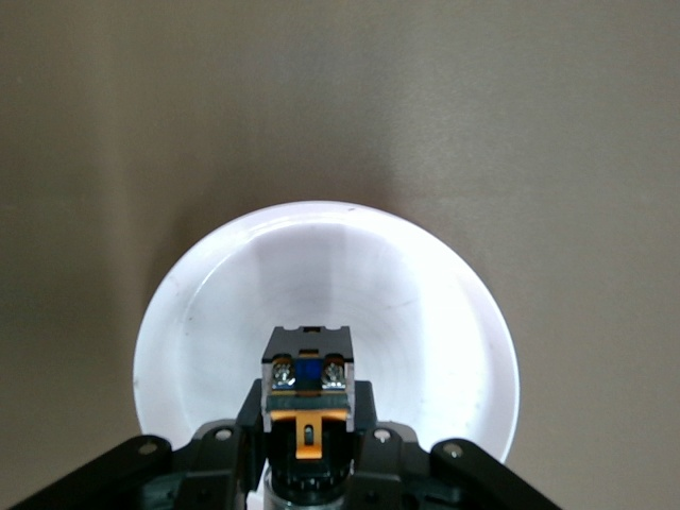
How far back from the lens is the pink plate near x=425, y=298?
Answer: Somewhere near 20.3 centimeters.
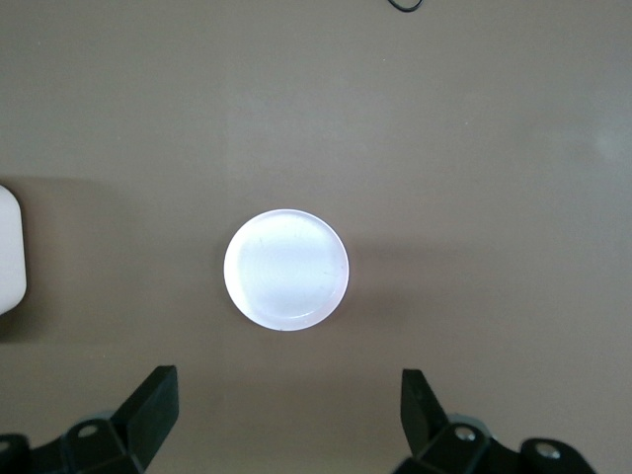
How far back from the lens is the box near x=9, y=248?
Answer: Somewhere near 53.0 centimeters.
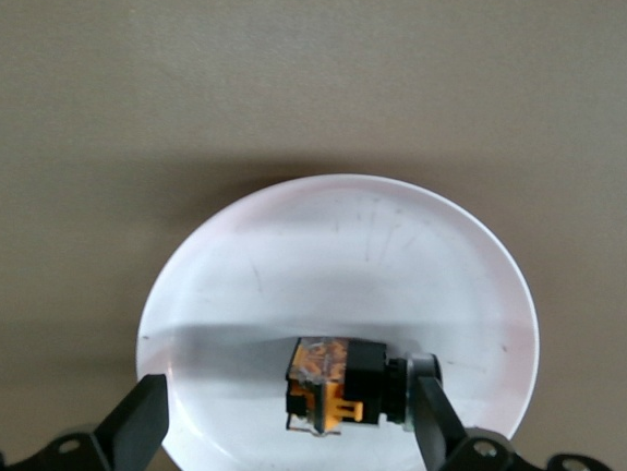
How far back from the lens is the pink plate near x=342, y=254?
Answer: Somewhere near 19.8 centimeters.
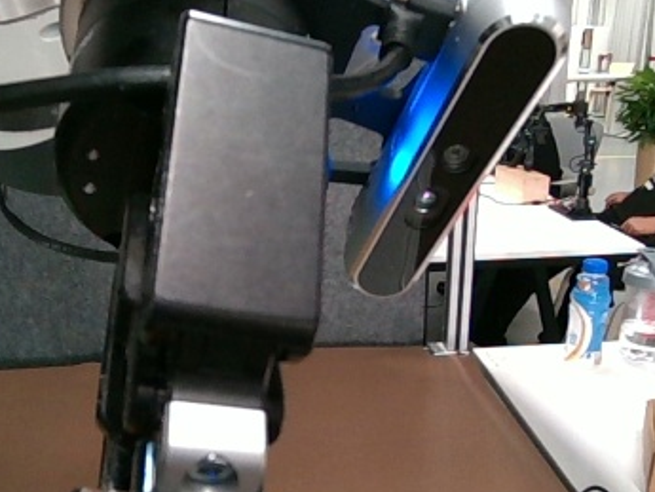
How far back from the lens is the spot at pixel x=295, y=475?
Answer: Somewhere near 99.8 centimeters.
